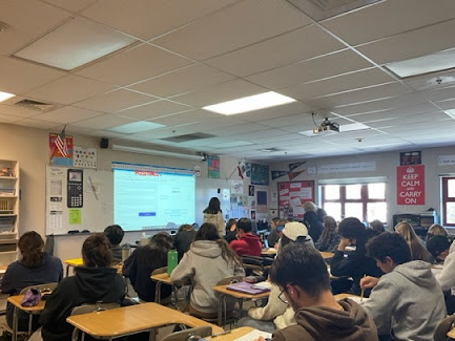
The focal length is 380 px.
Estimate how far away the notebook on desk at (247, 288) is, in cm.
316.8
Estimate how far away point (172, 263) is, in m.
3.863
